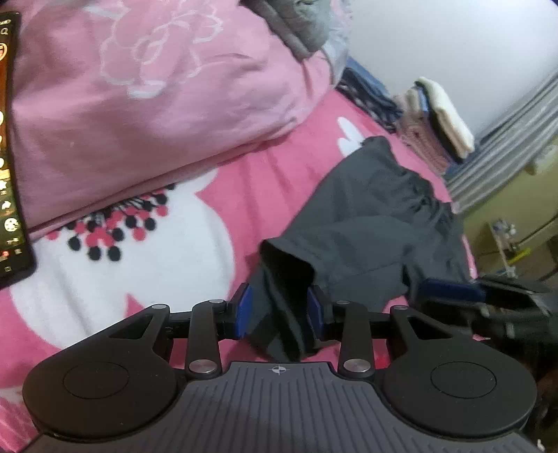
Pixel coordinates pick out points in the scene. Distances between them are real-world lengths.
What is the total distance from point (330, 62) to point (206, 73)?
0.289 m

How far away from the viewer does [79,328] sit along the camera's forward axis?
0.111 metres

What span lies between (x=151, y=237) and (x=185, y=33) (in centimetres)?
14.2

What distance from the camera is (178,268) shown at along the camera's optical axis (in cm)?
17.0

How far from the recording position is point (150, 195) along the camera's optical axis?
183 millimetres

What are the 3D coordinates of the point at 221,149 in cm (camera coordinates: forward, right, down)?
(20.4, -4.8, -6.6)

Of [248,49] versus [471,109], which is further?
[471,109]

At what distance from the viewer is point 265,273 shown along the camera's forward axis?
0.636 ft

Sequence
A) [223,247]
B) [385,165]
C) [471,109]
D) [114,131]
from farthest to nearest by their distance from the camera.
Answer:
[471,109], [385,165], [223,247], [114,131]

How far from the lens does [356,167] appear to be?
0.362 metres

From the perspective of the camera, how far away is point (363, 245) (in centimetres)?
23.3

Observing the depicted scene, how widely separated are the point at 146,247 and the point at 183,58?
12.9 centimetres

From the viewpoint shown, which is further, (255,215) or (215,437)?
(255,215)

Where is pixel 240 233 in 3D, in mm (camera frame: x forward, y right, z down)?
(212, -32, 2)

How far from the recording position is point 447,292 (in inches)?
7.22

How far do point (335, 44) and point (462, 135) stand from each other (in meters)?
0.557

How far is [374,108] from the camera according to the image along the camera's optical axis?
659mm

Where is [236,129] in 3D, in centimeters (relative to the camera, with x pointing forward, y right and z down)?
(20.4, -3.6, -8.4)

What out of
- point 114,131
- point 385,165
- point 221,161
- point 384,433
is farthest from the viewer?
point 385,165

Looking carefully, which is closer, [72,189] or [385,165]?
[72,189]

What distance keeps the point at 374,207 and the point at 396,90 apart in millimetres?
1611

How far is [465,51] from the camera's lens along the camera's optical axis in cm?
109.0

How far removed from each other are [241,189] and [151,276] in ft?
0.377
